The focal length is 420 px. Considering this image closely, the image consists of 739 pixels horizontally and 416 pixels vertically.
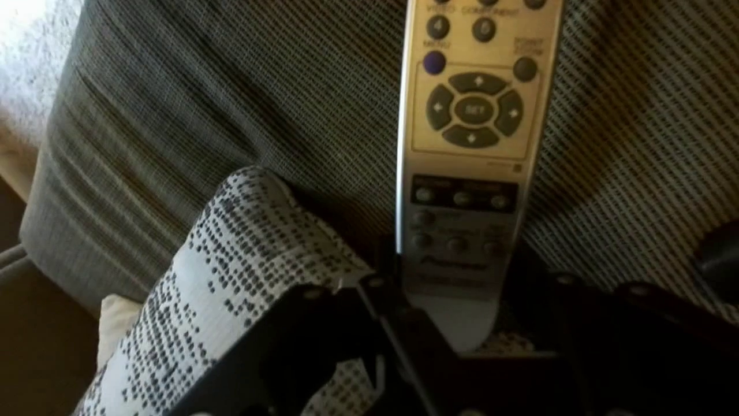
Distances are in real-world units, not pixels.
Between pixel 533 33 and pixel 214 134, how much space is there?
13.62 inches

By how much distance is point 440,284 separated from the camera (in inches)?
5.60

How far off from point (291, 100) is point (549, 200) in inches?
8.34

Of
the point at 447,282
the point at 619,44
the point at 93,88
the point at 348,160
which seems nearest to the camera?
the point at 447,282

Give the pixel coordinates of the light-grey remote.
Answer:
(470, 162)

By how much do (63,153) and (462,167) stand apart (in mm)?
544

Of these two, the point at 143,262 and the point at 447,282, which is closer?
the point at 447,282

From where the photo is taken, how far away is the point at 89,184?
0.51 metres

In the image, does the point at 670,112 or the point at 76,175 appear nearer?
the point at 670,112

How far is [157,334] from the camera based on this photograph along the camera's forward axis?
1.209 feet

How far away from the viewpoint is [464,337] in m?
0.15

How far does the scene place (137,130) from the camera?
1.414 ft

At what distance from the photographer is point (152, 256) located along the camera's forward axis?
527mm

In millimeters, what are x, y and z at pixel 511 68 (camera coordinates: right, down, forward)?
(36, -37, 111)

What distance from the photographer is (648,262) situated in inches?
11.26

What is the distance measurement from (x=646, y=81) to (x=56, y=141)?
58.4 cm

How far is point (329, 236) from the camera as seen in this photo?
0.34 meters

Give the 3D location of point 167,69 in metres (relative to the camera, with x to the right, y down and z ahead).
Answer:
(-0.182, -0.125, 0.376)
